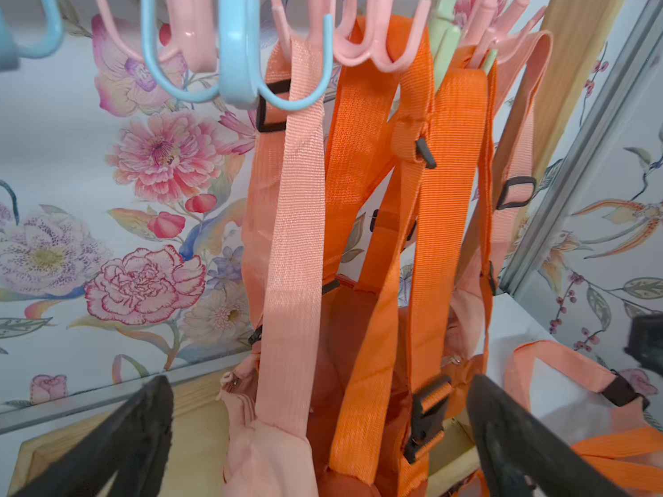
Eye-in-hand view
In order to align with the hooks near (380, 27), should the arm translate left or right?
For the hooks near (380, 27), it's right.
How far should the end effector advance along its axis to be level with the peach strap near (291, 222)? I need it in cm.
Approximately 8.4 cm.
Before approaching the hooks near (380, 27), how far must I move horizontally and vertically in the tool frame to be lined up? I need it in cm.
It's 3.1 cm right and 10.3 cm up in the gripper's frame.
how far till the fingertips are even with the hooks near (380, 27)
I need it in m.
It's 0.119 m.
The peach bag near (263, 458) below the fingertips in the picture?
Yes.
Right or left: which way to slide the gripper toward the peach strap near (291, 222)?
left
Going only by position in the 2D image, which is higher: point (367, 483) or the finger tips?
In the 2D image, the finger tips appear higher than point (367, 483).
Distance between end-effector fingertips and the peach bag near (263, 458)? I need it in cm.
It's 15.8 cm.
